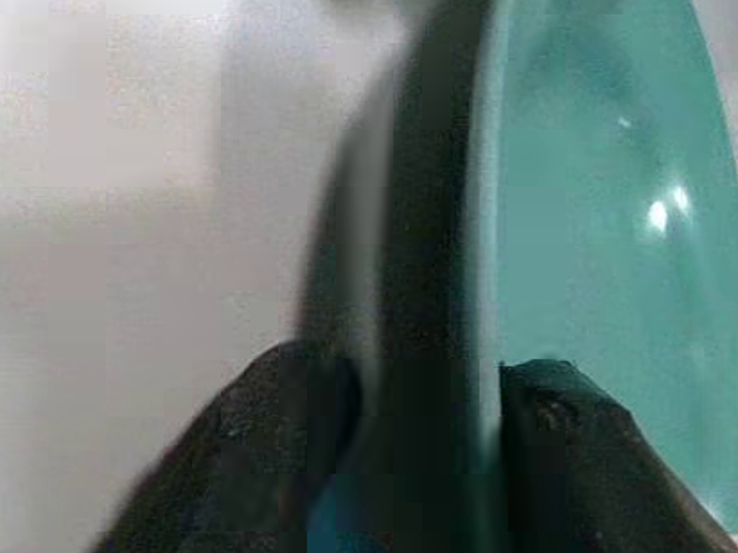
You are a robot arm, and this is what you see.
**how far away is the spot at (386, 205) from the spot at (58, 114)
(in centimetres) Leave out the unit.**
5.7

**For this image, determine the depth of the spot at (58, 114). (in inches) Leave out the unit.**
3.3

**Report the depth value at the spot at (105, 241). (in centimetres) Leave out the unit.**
8.6

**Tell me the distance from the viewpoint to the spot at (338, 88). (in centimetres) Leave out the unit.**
12.4

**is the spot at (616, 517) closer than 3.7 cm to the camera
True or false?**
False

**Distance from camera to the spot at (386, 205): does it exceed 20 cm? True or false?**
False

